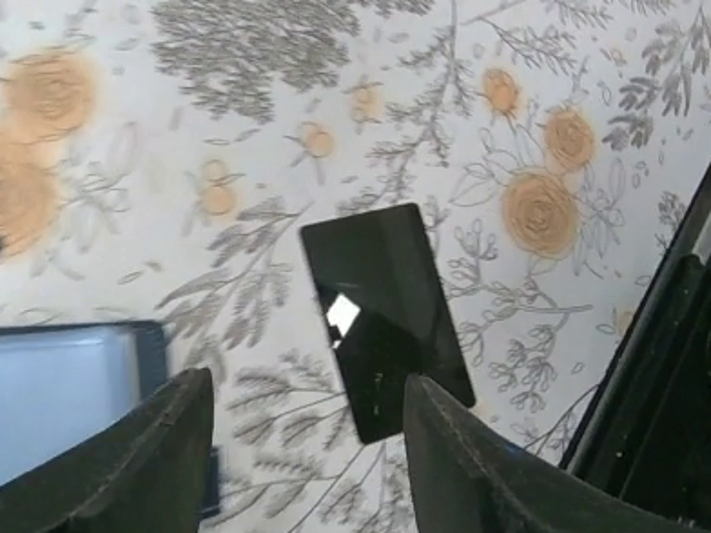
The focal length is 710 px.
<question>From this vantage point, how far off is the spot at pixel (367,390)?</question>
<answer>267 mm.</answer>
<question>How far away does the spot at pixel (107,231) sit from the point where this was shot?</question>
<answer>241 mm.</answer>
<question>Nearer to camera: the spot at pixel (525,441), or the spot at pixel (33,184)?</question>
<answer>The spot at pixel (33,184).</answer>
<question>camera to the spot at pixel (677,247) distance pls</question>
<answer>343 mm.</answer>
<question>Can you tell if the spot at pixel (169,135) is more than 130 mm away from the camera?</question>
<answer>Yes.</answer>
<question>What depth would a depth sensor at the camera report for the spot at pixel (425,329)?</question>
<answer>282 mm.</answer>
